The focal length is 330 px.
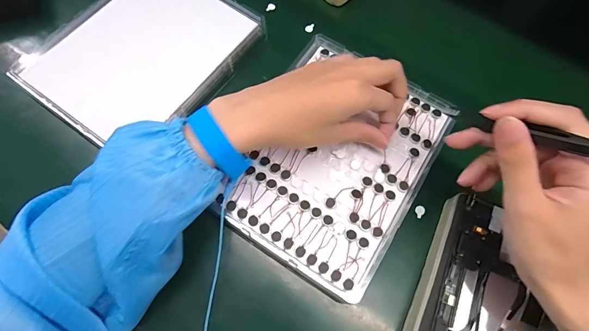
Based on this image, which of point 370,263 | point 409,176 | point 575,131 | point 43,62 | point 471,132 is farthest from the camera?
point 43,62

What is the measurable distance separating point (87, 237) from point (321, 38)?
0.935ft

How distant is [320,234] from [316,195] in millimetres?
36

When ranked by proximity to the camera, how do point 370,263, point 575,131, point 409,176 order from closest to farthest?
point 575,131 → point 370,263 → point 409,176

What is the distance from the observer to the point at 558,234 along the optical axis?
20.2 centimetres

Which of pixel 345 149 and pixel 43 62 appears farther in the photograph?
pixel 43 62

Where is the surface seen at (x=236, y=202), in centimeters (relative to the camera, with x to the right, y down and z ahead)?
(-5.2, 3.4, 29.5)

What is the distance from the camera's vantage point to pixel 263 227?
28.5 cm

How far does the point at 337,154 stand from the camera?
31.1 cm

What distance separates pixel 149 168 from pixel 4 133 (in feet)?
0.793

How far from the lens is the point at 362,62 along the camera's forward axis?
28.4cm

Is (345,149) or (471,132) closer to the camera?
(471,132)

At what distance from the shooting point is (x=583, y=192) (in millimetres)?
198

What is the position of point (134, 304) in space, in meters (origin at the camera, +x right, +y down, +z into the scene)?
(-0.122, 0.106, 0.250)

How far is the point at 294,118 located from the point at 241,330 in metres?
0.181

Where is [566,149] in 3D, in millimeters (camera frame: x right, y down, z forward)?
(167, -10, 201)

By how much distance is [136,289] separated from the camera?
246 mm

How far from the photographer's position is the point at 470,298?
0.887 feet

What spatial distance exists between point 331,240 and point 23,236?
23.1 cm

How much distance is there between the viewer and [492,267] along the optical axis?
0.910ft

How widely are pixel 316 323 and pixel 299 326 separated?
0.050 ft

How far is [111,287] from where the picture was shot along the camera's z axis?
0.756ft
